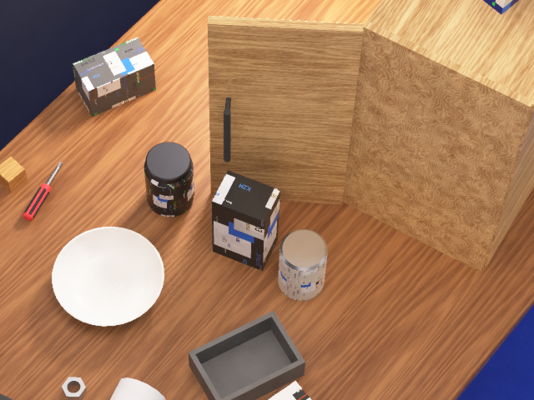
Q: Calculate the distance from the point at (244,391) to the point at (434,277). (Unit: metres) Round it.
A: ~0.4m
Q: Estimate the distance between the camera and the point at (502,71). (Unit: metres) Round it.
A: ~2.2m
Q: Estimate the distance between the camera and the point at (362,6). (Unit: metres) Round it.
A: ~2.8m
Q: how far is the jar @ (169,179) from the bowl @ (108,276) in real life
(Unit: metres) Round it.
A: ~0.2m
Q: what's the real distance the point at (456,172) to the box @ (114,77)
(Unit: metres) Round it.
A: ~0.6m
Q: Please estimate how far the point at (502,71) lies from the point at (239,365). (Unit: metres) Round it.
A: ~0.6m
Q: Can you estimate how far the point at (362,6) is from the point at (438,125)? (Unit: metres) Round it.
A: ~0.6m
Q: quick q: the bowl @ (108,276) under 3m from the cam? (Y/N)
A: Y
